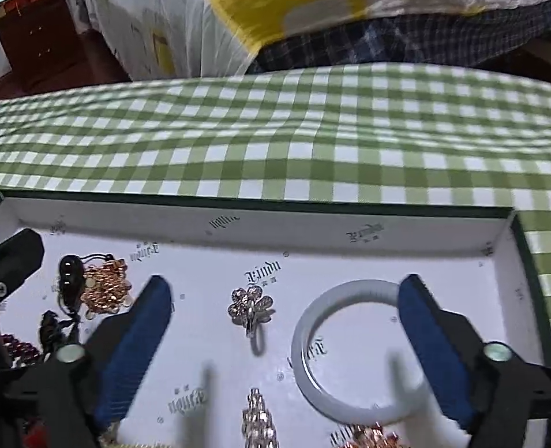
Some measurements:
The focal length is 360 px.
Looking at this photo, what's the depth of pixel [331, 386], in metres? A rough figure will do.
Around 0.15m
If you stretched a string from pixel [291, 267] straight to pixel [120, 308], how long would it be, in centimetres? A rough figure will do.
Around 10cm
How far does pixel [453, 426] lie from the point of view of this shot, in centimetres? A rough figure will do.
Around 12cm
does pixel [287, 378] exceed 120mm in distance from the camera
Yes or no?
Yes
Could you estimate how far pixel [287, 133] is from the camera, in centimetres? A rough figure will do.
Around 24cm
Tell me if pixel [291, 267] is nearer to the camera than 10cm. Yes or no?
No
